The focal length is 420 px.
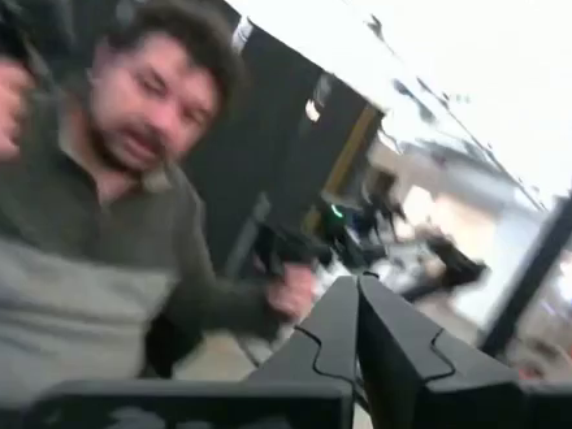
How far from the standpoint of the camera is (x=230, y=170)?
2.069 m

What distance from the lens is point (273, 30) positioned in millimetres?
1949

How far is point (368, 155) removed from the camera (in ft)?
7.826

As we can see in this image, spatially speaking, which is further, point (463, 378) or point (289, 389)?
point (463, 378)

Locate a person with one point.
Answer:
[64,219]

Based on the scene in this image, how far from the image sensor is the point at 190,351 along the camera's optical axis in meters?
0.959

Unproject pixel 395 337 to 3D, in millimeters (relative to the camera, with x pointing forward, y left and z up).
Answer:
(69, -19, -21)

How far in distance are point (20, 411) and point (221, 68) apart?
55.9 centimetres

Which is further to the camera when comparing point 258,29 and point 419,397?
point 258,29

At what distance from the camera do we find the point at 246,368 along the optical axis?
216.3 centimetres

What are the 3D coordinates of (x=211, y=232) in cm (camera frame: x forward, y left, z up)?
(213.4, 37.0, -8.9)

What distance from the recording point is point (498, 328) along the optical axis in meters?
0.640

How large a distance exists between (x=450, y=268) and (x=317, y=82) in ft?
5.244

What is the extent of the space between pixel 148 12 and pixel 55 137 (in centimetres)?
21.1

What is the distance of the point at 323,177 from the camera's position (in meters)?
2.294

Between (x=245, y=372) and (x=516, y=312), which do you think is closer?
(x=516, y=312)

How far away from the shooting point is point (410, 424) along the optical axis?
6.2cm

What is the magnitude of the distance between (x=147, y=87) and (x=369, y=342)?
0.549 m
